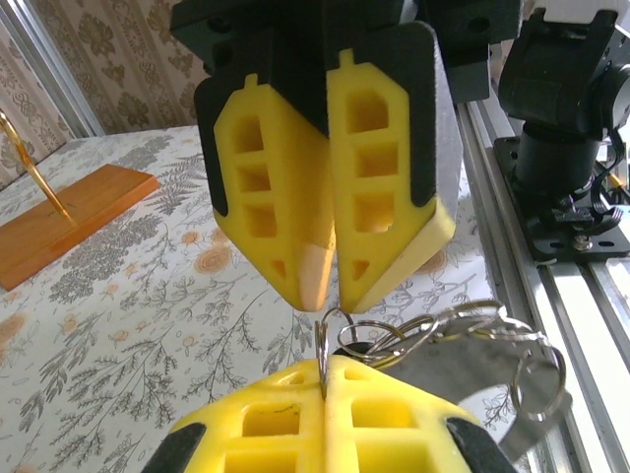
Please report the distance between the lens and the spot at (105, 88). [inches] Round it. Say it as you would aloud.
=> twenty-nine inches
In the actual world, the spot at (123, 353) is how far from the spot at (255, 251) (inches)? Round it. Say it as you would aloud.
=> eleven inches
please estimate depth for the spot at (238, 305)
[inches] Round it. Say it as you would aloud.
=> thirteen inches
